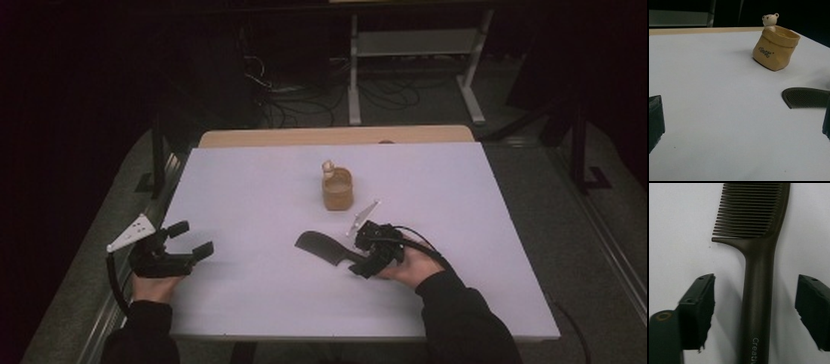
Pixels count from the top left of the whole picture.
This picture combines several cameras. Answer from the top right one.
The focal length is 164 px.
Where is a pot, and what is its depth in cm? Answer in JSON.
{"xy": [776, 48], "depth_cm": 33.2}
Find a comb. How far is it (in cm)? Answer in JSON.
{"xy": [810, 98], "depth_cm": 30.4}
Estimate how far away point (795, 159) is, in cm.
19.6
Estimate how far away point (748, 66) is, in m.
0.357
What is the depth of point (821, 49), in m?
0.571
